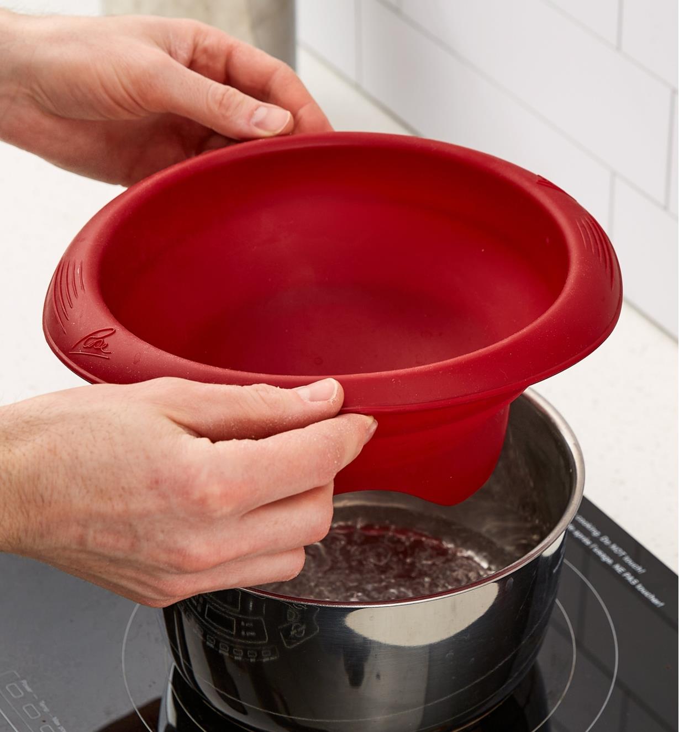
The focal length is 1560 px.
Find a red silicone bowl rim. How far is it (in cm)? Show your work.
Pixel: (412, 374)
Edge pixels: (52, 282), (619, 303)
Size in pixels = √((619 − 52)² + (303 − 282)²) = 567 px
Physical size ≈ 20.4 cm
Distance from the camera = focal length × physical size ÷ size in pixels = 1560 × 20.4 ÷ 567 = 56.1 cm
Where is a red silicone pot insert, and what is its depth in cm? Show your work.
Pixel: (347, 291)
Edge pixels: (57, 269), (615, 312)
Size in pixels = √((615 − 57)² + (312 − 269)²) = 560 px
Physical size ≈ 23.3 cm
Distance from the camera = focal length × physical size ÷ size in pixels = 1560 × 23.3 ÷ 560 = 64.9 cm
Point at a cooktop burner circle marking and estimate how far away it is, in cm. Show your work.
Pixel: (538, 727)
Edge pixels: (125, 676), (615, 651)
Size in pixels = √((615 − 125)² + (676 − 651)²) = 491 px
Physical size ≈ 21.8 cm
Distance from the camera = focal length × physical size ÷ size in pixels = 1560 × 21.8 ÷ 491 = 69.3 cm
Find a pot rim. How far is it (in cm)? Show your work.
Pixel: (509, 567)
Edge pixels: (207, 594), (582, 467)
Size in pixels = √((582 − 207)² + (594 − 467)²) = 396 px
Physical size ≈ 15.3 cm
Distance from the camera = focal length × physical size ÷ size in pixels = 1560 × 15.3 ÷ 396 = 60.3 cm
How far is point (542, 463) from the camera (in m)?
0.678
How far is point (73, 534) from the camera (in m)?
0.546
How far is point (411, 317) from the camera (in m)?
0.688
